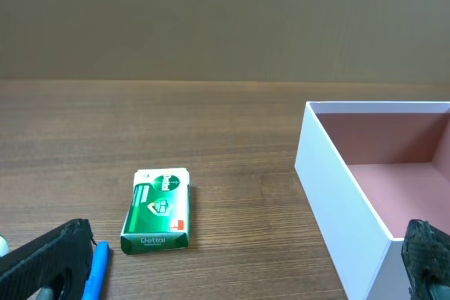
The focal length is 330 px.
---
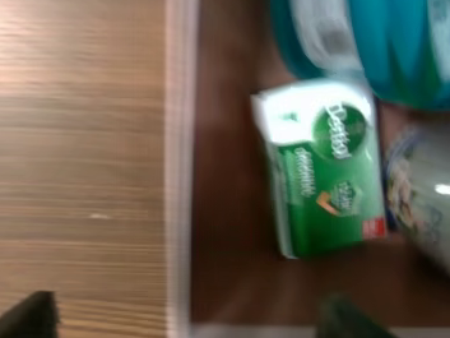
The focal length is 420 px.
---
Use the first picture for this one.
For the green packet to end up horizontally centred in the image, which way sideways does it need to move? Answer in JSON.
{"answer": "right"}
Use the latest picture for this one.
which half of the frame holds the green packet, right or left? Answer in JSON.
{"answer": "right"}
